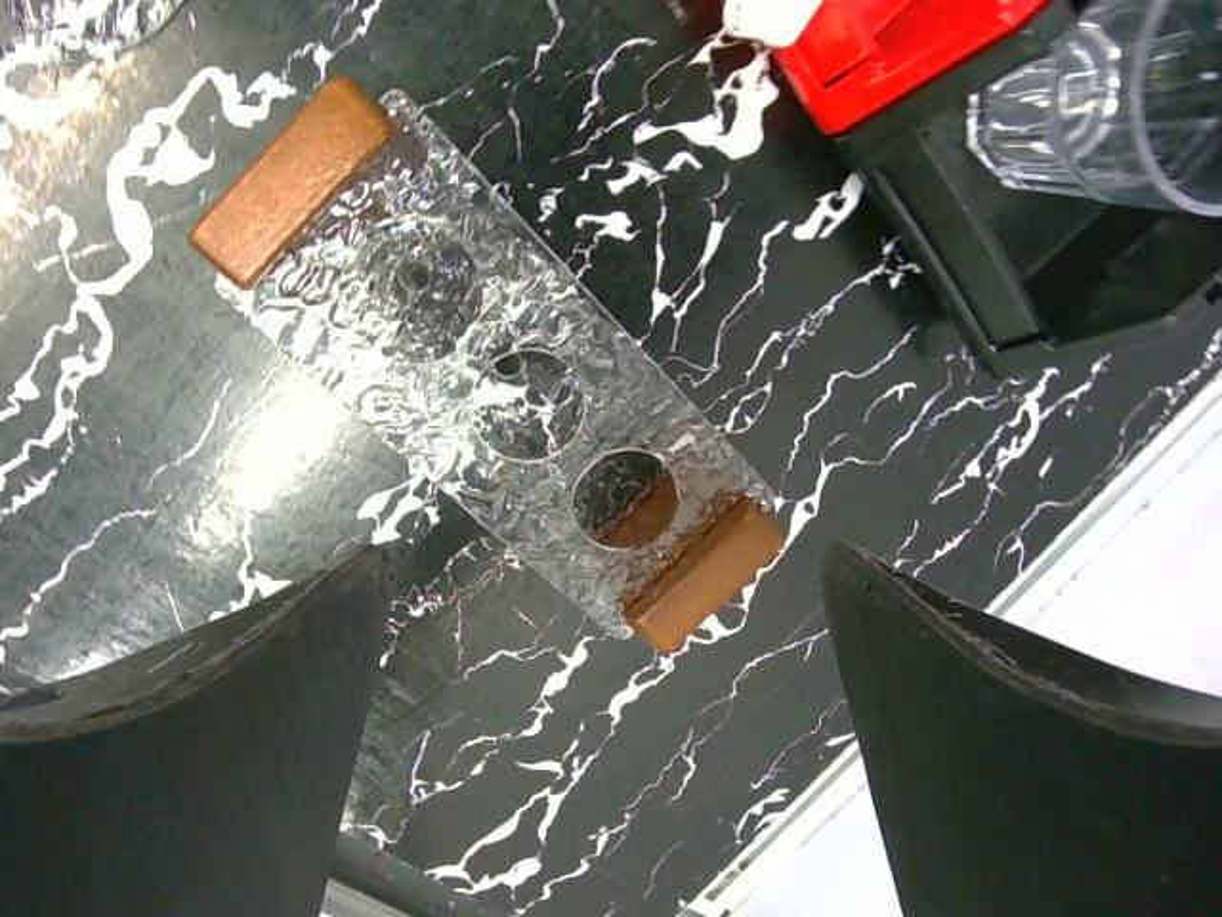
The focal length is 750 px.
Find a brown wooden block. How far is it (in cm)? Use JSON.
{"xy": [340, 128], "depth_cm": 18.7}
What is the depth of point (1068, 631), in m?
0.437
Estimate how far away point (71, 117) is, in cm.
24.0
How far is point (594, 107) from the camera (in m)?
0.270
